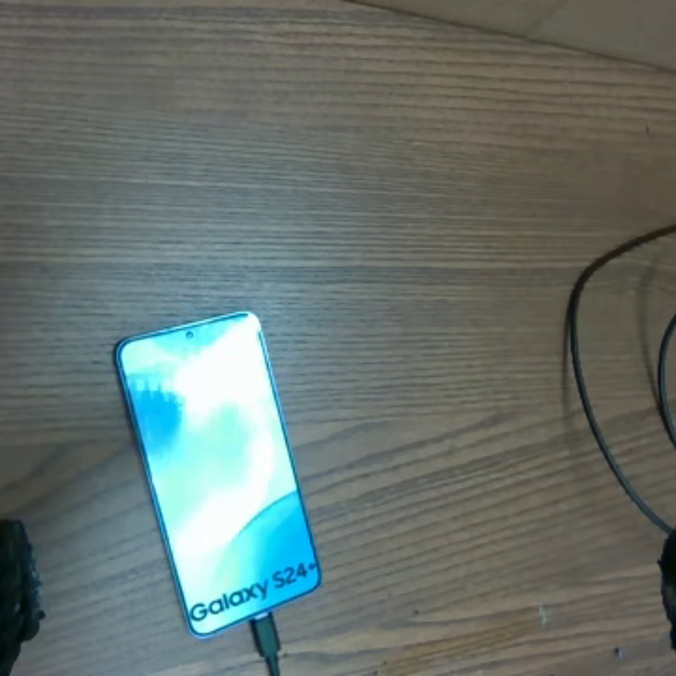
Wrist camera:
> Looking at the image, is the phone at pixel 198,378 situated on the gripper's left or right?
The phone at pixel 198,378? left.
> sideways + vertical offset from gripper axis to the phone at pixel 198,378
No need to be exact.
Shift 7 centimetres to the left and 8 centimetres down.
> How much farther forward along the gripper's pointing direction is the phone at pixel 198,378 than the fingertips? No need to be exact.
Roughly 20 centimetres.
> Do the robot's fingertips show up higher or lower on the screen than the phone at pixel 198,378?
The robot's fingertips are lower in the shot.
